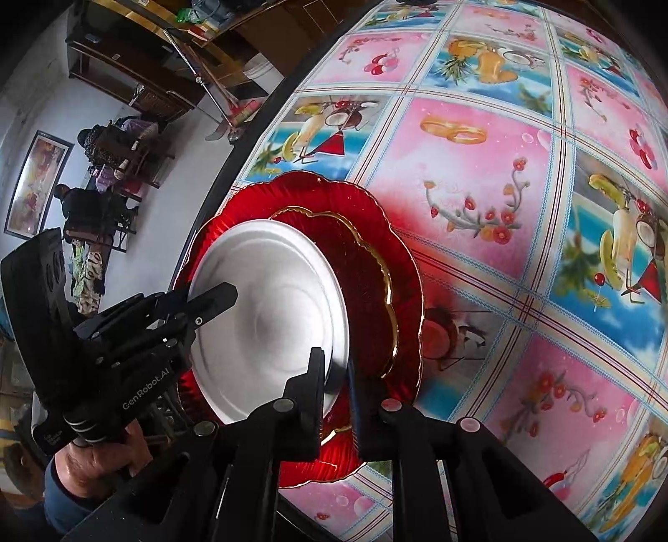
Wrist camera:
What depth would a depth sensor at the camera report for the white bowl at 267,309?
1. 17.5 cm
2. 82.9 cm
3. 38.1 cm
1
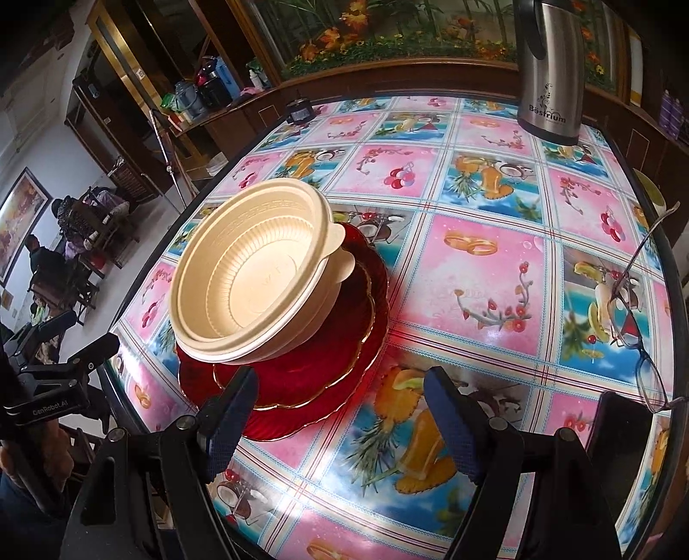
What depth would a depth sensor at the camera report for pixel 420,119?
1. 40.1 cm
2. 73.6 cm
1
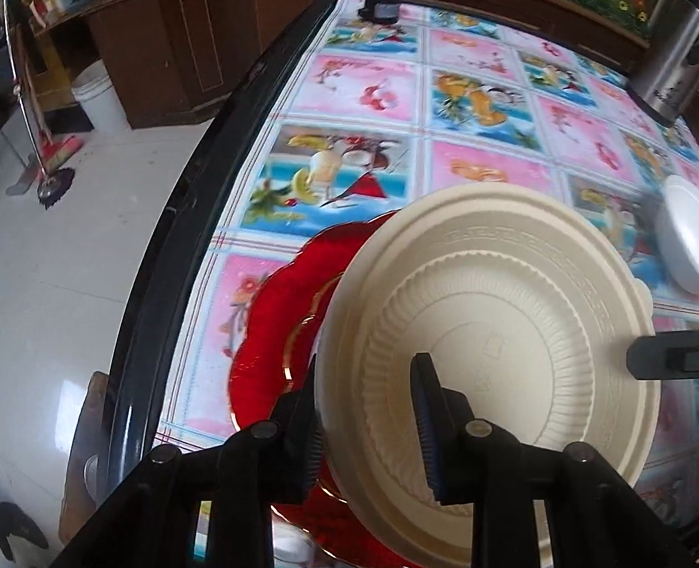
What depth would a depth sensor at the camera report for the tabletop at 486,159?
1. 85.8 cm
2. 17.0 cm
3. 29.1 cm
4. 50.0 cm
3
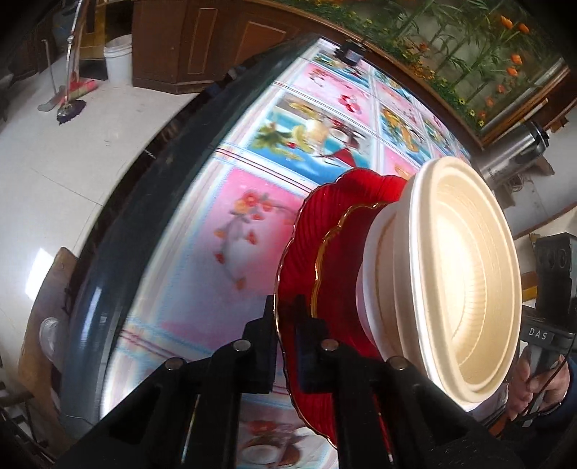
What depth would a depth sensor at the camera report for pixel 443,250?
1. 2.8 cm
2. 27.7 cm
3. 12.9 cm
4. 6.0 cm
3
